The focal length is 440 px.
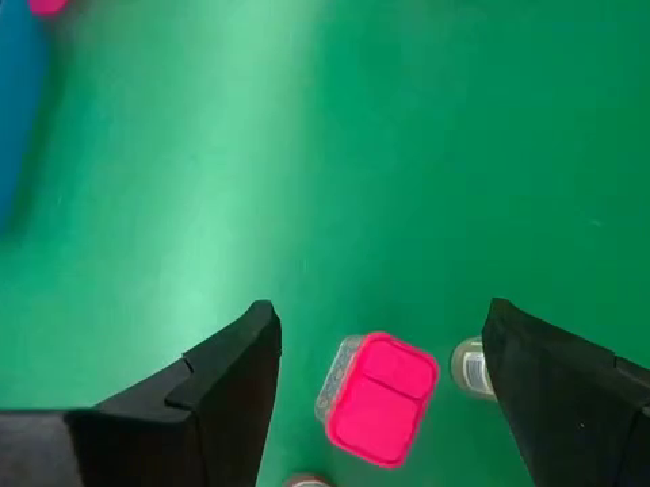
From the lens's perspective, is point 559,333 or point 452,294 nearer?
point 559,333

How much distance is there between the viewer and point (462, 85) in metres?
0.389

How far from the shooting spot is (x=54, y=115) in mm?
340

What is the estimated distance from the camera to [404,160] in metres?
0.366

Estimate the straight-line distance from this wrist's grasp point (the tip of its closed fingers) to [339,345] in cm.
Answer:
22.4

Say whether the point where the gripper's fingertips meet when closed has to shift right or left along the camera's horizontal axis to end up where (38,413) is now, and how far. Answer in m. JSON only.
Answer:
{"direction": "left", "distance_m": 0.037}

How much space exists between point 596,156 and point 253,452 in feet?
1.376

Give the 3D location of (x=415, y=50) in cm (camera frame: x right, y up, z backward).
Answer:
(8.1, 17.3, -39.1)

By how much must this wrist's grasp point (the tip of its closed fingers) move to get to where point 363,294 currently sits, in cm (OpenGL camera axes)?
(1.6, -1.9, -22.8)

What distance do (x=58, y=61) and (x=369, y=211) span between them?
0.272 meters

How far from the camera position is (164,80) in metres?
0.357

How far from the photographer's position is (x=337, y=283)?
33.7 cm

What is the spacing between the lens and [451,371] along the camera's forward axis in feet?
1.076

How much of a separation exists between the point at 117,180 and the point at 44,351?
0.130 metres

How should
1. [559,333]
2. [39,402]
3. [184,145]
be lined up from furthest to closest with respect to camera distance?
[184,145]
[39,402]
[559,333]

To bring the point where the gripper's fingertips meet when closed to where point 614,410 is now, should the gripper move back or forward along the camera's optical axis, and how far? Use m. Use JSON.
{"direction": "back", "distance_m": 0.049}

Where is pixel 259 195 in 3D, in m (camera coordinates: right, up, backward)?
(-0.051, 0.037, -0.345)

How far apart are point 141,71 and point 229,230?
0.494ft

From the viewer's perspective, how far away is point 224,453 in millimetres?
68

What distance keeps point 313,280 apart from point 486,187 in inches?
6.65

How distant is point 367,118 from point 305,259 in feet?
0.435

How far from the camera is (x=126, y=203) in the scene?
332mm

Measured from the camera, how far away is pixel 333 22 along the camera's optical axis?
0.388 m

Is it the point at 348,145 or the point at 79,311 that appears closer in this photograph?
the point at 79,311

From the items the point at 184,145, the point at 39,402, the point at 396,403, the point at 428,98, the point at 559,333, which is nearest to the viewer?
the point at 559,333

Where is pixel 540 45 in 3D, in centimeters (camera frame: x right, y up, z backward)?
(20.6, 18.9, -41.0)

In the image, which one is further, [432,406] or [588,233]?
[588,233]
